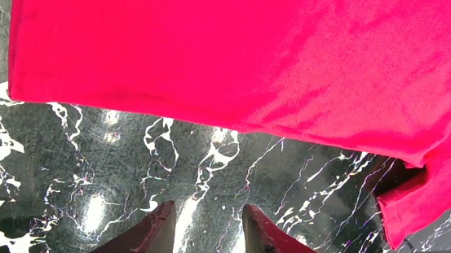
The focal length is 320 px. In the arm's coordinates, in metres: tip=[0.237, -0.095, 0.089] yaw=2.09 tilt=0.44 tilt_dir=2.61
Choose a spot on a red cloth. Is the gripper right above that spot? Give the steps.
Red cloth: pixel (345, 58)
Going straight down, the gripper lands at: (164, 128)
Offset right in the image ≈ 0.133 m
Offset up in the image ≈ 0.032 m
Image right, in the arm's axes = (cos(yaw), sin(yaw)) = (cos(2.09), sin(2.09)) = (-0.496, 0.868)
Image up, in the arm's axes = (-sin(yaw), cos(yaw)) = (-0.868, -0.496)
Move = offset right × image right + offset up × image up = 0.133 × (-0.496, 0.868) + 0.032 × (-0.868, -0.496) = (-0.094, 0.100) m
New position = tip + move = (0.237, -0.095) + (-0.094, 0.100) = (0.143, 0.005) m
Length of the move = √((-0.094)² + 0.100²) = 0.137 m
Lined up (within 0.02 m)? 0.137 ≥ 0.02, so no
